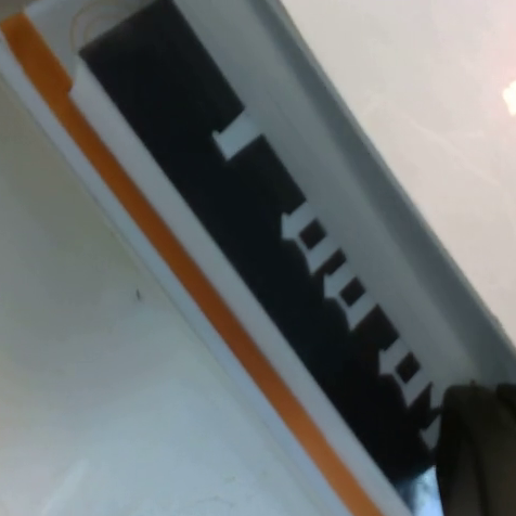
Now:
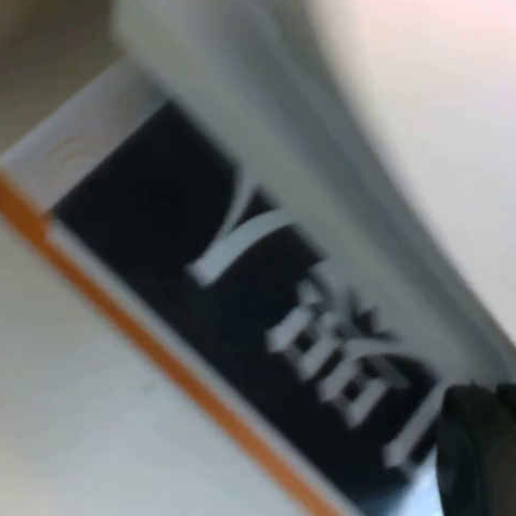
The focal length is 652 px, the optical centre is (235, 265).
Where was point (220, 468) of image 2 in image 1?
[214, 397]
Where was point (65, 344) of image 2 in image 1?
[70, 251]
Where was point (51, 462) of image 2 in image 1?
[45, 368]
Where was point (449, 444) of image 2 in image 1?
on the gripper
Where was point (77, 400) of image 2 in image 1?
[77, 309]
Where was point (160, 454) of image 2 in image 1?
[156, 375]
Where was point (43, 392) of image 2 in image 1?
[44, 297]
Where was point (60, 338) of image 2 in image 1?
[65, 245]
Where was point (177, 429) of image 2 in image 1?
[175, 353]
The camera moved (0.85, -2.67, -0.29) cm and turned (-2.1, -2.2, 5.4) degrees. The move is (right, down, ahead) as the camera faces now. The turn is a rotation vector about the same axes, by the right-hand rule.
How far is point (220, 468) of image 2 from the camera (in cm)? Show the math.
Same point in image 1: (214, 397)
Lens distortion: small
Corrected for the turn = (214, 397) rotated by (2.1, 2.2, -5.4) degrees = (250, 373)
Parallax in y = 373 - 468 = -95 px
Pixels from centre = 373 - 265 = 108 px
Depth = (focal length * move down - pixels from centre * move ahead) / parallax = (652 * (-2.67) - 108 * (-0.29)) / (-95) = (-1740.84 - (-31.32)) / (-95) = -1709.52 / (-95) = 18.0 cm
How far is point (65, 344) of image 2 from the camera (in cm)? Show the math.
Same point in image 1: (70, 251)
Lens distortion: small
Corrected for the turn = (70, 251) rotated by (2.1, 2.2, -5.4) degrees = (95, 242)
Parallax in y = 242 - 344 = -102 px
Pixels from centre = 242 - 265 = -23 px
Depth = (focal length * move down - pixels from centre * move ahead) / parallax = (652 * (-2.67) - (-23) * (-0.29)) / (-102) = (-1740.84 - 6.67) / (-102) = -1747.51 / (-102) = 17.1 cm
